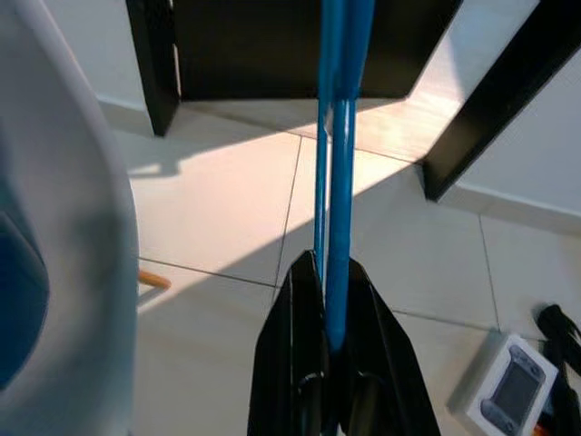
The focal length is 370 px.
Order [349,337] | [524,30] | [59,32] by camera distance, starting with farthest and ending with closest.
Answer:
[524,30] → [59,32] → [349,337]

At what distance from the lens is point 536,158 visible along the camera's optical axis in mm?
893

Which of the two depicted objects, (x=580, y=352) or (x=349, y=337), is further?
(x=580, y=352)

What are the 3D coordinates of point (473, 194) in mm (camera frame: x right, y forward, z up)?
(512, 1029, 49)

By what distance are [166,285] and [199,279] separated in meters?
0.07

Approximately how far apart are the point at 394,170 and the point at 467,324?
481mm

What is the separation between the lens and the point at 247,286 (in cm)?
86.0

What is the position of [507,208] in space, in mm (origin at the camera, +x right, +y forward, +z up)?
(624, 1056, 10)

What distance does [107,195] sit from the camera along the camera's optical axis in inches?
14.15

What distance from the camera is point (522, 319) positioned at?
949 millimetres

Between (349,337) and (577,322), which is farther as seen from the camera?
(577,322)

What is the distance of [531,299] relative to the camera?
98.5 centimetres

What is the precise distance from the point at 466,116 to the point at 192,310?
2.739 feet

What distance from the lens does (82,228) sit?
347mm

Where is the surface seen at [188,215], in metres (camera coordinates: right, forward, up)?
(-0.258, 0.910, -0.009)

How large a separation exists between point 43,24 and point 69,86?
0.05 metres

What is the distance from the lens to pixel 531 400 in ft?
2.64

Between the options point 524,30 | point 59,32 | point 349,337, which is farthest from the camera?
point 524,30

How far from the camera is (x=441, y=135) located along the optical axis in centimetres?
107.3

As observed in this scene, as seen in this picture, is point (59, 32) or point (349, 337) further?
point (59, 32)

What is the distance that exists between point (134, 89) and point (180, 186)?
257 millimetres

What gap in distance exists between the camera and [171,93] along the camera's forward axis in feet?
3.26

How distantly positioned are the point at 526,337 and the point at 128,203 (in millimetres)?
999
